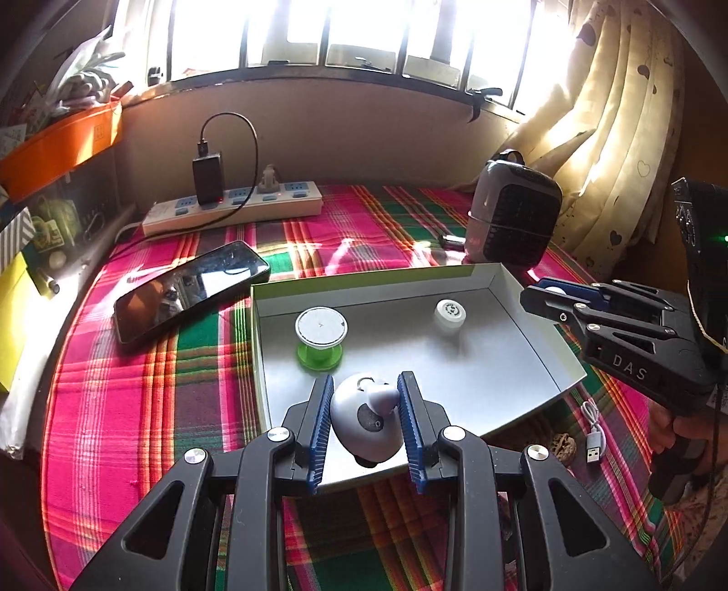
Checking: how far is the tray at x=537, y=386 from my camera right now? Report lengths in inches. About 8 inches.
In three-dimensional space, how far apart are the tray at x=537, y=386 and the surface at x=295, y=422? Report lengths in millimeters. About 211 millimeters.
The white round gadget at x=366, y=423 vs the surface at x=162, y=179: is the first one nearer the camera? Yes.
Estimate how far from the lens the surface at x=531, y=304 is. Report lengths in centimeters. About 17 centimeters.
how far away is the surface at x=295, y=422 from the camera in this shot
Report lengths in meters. About 0.09 meters.
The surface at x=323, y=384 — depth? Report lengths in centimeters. About 11 centimeters.
